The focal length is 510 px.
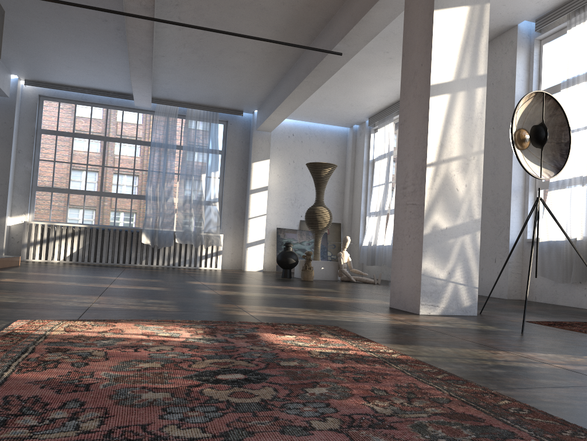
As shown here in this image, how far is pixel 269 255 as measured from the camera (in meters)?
13.1

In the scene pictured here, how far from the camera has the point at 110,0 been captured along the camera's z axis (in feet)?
24.1

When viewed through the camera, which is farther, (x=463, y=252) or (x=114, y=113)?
(x=114, y=113)

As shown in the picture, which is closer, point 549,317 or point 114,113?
point 549,317

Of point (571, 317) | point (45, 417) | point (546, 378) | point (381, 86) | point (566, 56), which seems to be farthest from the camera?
point (381, 86)

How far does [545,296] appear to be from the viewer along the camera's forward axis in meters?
6.81

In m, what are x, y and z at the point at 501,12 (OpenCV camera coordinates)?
(2.59, -3.04, 7.04)

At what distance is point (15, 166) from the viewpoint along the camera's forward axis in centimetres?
1132

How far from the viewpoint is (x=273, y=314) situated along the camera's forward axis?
3.79 meters

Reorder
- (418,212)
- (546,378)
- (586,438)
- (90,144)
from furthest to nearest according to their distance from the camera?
(90,144) > (418,212) > (546,378) > (586,438)

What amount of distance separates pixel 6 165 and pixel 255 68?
590cm

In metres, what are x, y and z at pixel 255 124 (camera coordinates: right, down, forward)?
(-1.48, -2.68, 12.69)

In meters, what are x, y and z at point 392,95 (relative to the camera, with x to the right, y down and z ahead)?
(1.66, -2.90, 10.86)

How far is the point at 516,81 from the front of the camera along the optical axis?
7340 mm

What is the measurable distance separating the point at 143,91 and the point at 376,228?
228 inches

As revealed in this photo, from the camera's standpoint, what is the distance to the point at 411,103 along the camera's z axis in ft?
15.7

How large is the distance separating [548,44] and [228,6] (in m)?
4.61

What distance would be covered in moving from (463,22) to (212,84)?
23.7 ft

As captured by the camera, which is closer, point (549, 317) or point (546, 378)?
point (546, 378)

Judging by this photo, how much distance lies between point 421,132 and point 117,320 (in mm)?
3030

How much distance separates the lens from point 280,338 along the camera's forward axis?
2619 mm

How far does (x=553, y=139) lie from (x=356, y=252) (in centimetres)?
875

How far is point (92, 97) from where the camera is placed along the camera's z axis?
1187 cm
